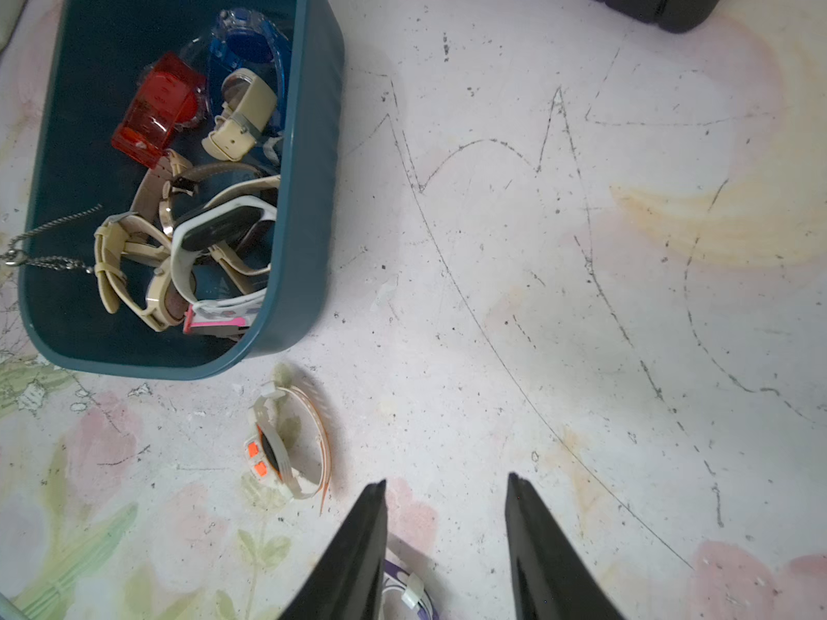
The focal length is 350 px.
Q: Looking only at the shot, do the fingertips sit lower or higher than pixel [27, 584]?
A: higher
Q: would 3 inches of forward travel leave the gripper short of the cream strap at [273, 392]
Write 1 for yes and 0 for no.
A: 1
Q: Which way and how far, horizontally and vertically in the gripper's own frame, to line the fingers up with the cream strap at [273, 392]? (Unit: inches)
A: left 4.0 inches, down 1.9 inches
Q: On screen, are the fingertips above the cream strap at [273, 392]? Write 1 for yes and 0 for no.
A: 0
